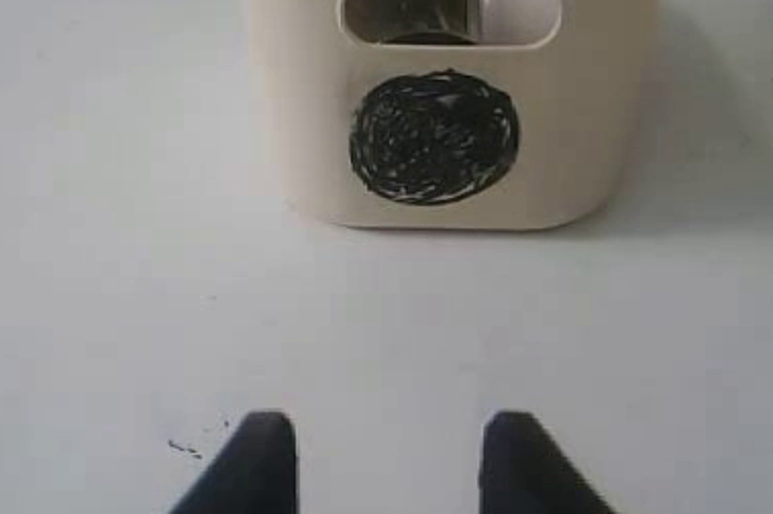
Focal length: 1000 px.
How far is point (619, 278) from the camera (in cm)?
40.1
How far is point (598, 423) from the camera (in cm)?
33.7
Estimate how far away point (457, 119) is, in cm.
37.3
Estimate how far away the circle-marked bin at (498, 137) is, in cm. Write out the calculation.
Physical size ≈ 14.8 cm
Edges: (243, 1), (657, 1)
Size in the image = 657 - 243 = 414 px
Depth = focal length * physical size / size in the image = 1000 * 14.8 / 414 = 35.7 cm
